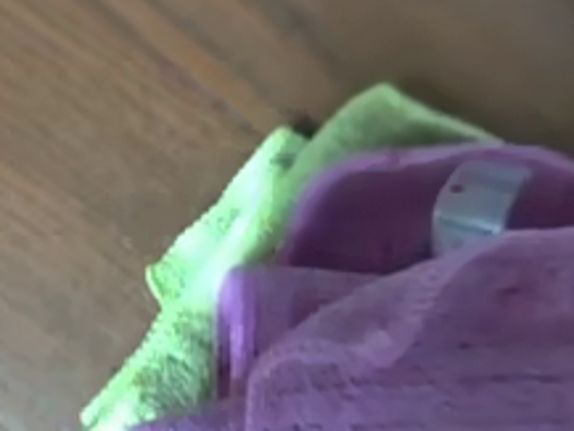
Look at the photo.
larger camera distance pixel <551, 223> or pixel <509, 286>: pixel <551, 223>
closest between pixel <379, 308> and pixel <268, 249>: pixel <379, 308>
pixel <67, 241> depth from viewpoint: 24.9 centimeters
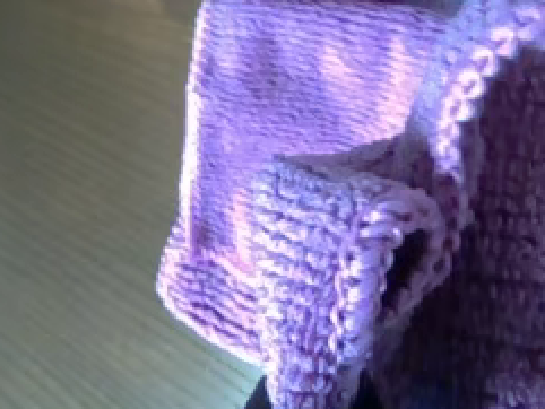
larger camera distance pixel <322, 143> or pixel <342, 285>: pixel <322, 143>
closest between pixel <426, 170> and pixel <304, 3>: pixel <426, 170>
pixel <28, 231> depth from viewpoint: 25.3 centimeters
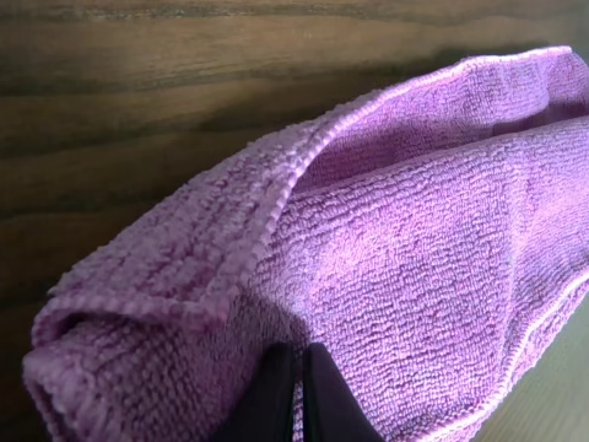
larger camera distance pixel <339, 294> or pixel <212, 355>: pixel <339, 294>
closest between pixel <238, 356> and pixel <531, 198>: pixel <238, 356>
pixel <562, 294> depth from viewpoint: 16.5 centimeters
